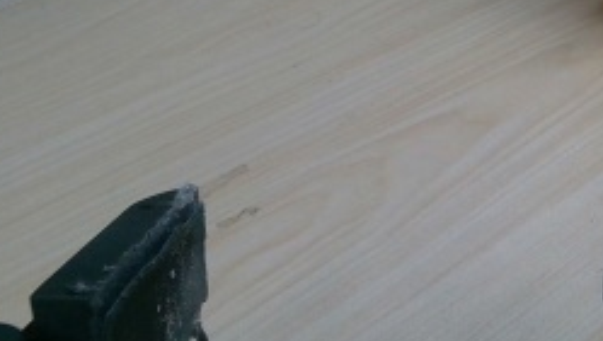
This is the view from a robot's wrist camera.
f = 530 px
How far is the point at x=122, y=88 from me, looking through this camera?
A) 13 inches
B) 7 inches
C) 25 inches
A
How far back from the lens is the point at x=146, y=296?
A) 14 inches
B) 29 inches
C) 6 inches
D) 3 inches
D
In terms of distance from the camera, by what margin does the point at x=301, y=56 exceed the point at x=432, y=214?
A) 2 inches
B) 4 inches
B
